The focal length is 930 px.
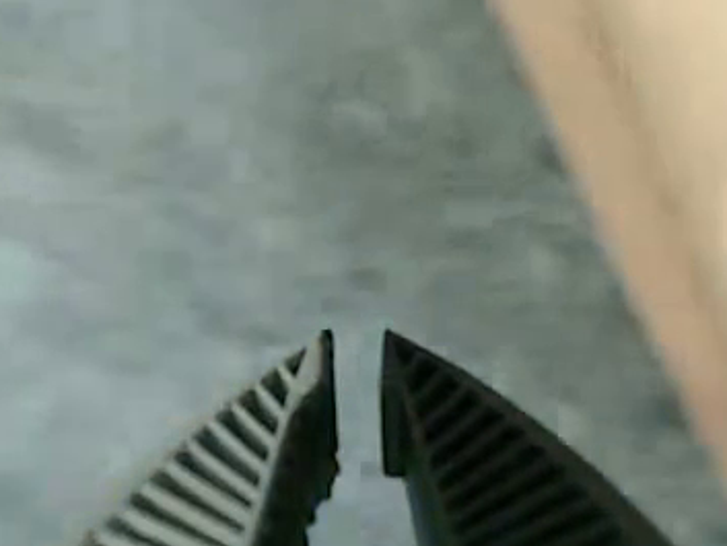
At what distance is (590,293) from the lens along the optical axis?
152 millimetres

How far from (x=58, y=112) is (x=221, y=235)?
34 millimetres

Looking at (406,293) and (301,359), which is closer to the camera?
(301,359)

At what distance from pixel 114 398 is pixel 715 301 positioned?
101 millimetres

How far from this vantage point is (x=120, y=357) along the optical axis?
15.9 cm

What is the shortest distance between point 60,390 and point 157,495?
0.239 ft

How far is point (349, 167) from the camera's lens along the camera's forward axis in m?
0.154

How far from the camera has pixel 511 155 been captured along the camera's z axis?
15.2cm

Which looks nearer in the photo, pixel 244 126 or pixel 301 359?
pixel 301 359

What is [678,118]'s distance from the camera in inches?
5.83

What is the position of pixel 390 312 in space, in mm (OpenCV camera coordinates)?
(4, 7, 155)

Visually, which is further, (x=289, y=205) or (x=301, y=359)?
(x=289, y=205)

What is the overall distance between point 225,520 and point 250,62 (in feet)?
0.280

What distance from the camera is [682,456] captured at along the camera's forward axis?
0.503 feet

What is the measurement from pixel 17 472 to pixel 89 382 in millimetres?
20

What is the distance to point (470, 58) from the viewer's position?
0.497 feet

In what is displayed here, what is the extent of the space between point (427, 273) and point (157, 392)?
5.0cm

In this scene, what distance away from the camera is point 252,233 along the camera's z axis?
0.512ft

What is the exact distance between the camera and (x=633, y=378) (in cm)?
15.3

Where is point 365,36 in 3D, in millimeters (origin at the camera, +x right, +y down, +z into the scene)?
(0, -39, 153)

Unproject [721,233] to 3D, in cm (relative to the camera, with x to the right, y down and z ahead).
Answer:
(5.9, -0.6, 14.9)
